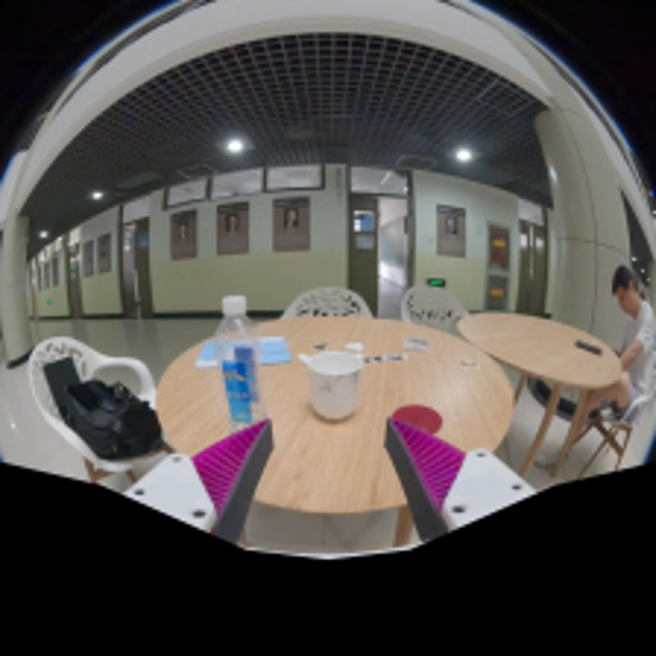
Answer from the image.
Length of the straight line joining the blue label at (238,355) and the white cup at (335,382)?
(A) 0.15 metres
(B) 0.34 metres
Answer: A
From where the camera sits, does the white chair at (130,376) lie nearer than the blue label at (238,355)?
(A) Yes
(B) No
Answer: B
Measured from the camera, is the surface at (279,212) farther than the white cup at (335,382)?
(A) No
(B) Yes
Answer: B
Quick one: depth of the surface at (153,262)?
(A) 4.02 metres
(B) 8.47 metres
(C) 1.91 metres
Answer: A
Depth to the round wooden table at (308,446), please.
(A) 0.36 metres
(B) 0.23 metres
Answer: A
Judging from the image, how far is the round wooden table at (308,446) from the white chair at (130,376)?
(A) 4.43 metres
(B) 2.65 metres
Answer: B
